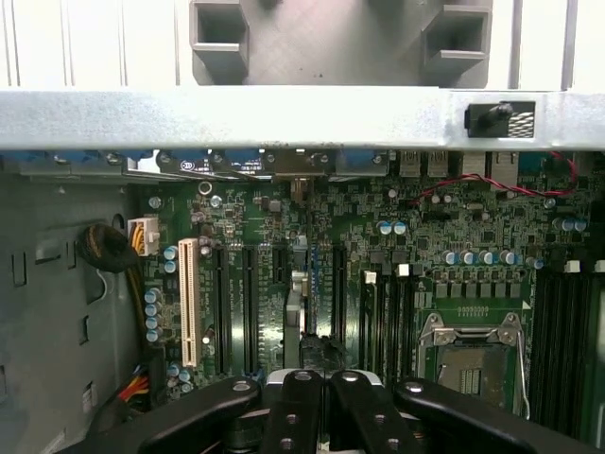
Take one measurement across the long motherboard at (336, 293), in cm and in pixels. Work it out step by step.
True size ≈ 27.0 cm
Endpoints: (146, 293), (535, 294)
Apparent size = sqrt((535 - 146)^2 + (294 - 293)^2) = 389 px
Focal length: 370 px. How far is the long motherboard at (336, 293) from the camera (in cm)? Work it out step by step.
Distance from the camera = focal length * true size / apparent size = 370 * 27.0 / 389 = 25.7 cm
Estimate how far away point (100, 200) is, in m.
0.216
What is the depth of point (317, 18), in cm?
25.3
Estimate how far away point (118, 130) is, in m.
0.101
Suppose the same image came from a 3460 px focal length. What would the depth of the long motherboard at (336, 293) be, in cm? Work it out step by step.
Distance from the camera = focal length * true size / apparent size = 3460 * 27.0 / 389 = 240.2 cm
